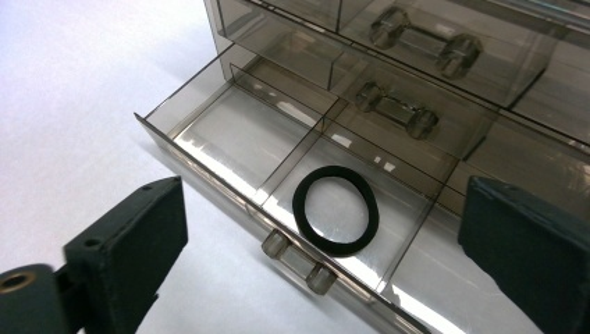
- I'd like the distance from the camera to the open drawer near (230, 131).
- It's 192 mm away.
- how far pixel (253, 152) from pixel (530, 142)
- It's about 133 mm.
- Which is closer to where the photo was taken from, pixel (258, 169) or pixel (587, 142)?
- Pixel (587, 142), I think.
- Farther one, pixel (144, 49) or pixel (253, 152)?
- Pixel (144, 49) is further away.
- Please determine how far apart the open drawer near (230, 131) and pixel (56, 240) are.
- Approximately 109 mm.
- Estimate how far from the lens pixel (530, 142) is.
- 109 mm or so.
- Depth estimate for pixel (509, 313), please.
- Looks like 137 mm.
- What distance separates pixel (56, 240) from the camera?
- Somewhere near 157 mm.
